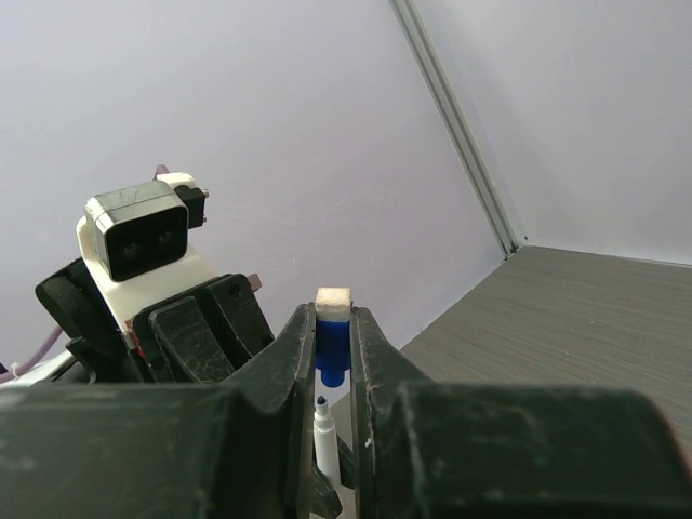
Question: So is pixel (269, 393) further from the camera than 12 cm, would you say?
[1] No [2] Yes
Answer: 1

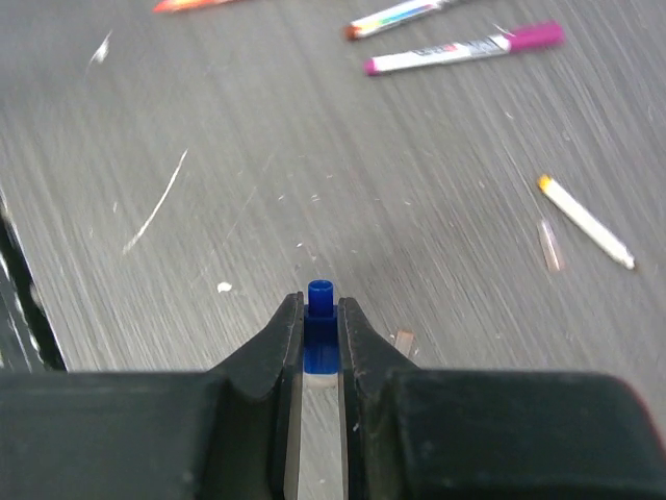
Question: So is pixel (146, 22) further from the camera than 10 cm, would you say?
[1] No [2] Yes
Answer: 2

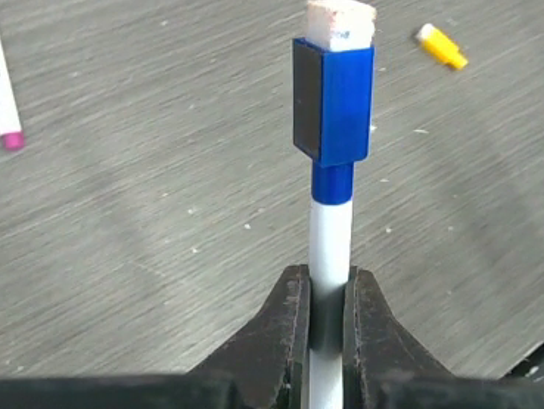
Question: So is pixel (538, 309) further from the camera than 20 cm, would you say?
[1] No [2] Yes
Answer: 2

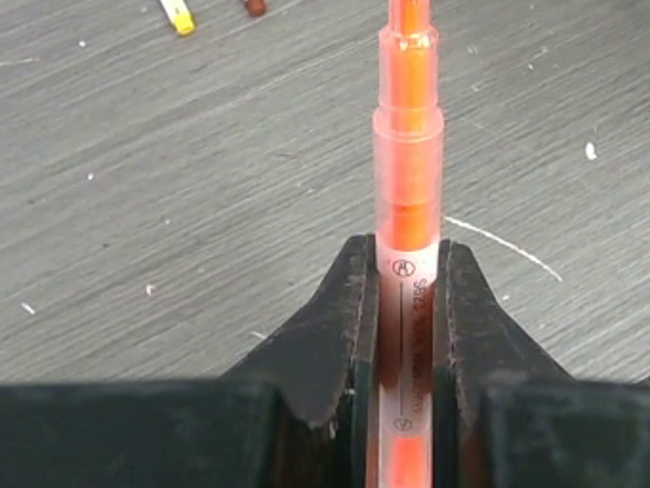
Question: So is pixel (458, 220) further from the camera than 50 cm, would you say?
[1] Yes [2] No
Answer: 2

